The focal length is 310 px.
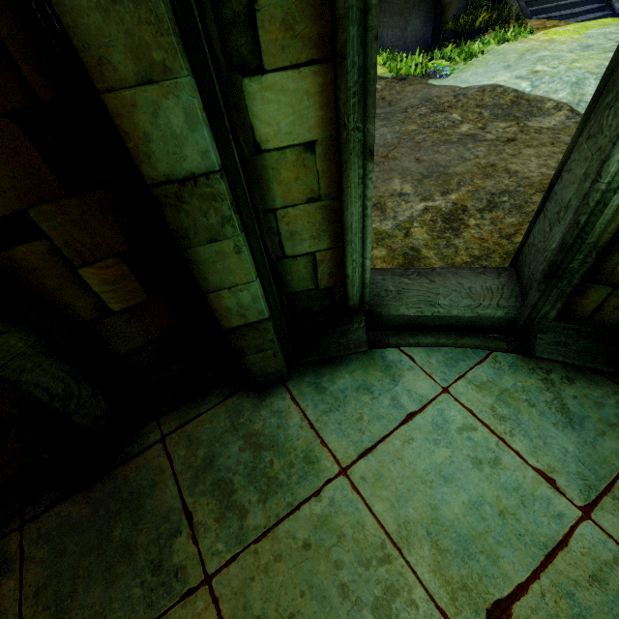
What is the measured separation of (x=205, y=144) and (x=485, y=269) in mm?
2997

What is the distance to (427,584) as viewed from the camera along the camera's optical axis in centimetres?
189

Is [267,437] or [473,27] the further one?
[473,27]

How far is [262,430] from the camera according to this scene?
266 cm

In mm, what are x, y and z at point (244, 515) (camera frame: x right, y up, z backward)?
(-474, -1500, -2248)

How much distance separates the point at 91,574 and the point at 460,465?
271 centimetres

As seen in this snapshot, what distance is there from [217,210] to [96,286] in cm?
111

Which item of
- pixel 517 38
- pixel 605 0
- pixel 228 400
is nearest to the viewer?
pixel 228 400

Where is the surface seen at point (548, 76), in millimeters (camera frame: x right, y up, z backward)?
(5163, 5017, -6676)

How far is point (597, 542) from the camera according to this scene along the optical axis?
1.93m

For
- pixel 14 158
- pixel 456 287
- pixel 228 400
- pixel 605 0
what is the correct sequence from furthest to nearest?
1. pixel 605 0
2. pixel 456 287
3. pixel 228 400
4. pixel 14 158

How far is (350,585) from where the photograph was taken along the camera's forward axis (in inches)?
75.9

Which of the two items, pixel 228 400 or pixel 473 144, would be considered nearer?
pixel 228 400

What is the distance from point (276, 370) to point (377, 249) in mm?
2338

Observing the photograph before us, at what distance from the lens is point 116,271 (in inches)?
81.4

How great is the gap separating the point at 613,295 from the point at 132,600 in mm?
4041

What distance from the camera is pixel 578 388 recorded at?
8.45 ft

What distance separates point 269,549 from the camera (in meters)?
2.10

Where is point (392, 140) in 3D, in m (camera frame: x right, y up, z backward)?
(1.66, 3.39, -6.22)

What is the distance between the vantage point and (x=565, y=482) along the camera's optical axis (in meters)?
2.15

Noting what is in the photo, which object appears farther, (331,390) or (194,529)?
(331,390)

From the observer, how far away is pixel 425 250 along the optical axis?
4078 mm

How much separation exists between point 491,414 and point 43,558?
11.6 feet
